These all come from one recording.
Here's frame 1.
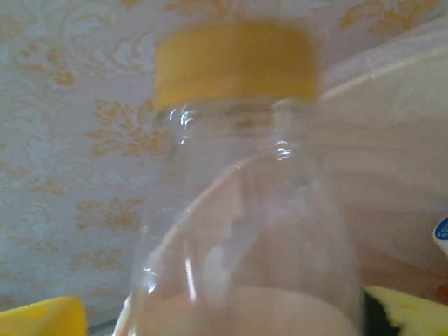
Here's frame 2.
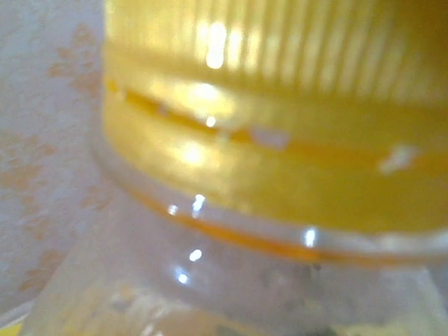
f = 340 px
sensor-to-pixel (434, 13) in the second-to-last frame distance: 16.3 centimeters.
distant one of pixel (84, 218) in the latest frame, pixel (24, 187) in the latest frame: Pixel (84, 218) in the latest frame.
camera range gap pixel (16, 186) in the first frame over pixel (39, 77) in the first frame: 5.6 centimeters.
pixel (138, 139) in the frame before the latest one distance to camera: 18.8 centimeters.
